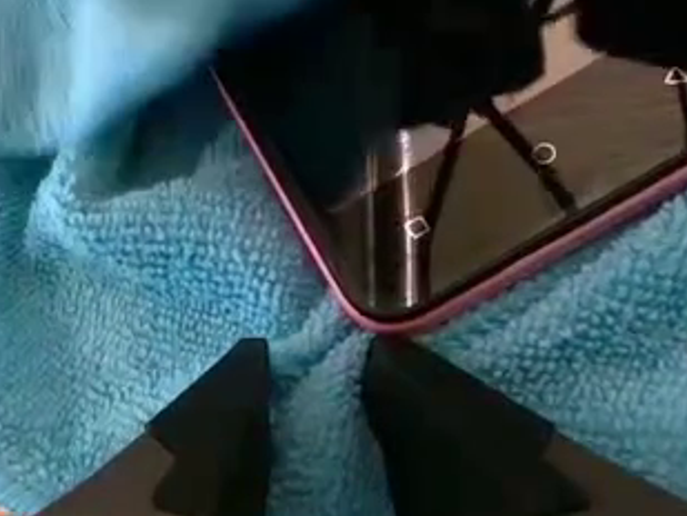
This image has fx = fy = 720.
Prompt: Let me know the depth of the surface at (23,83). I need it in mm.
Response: About 127 mm.

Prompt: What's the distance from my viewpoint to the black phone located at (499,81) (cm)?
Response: 11.8 cm or so.

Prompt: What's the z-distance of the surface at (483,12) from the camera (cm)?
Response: I'd say 12.3 cm.

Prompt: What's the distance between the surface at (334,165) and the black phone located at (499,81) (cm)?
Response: approx 2.9 cm

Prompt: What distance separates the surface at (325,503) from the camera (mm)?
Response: It's 100 mm away.

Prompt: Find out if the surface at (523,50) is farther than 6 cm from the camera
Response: Yes.

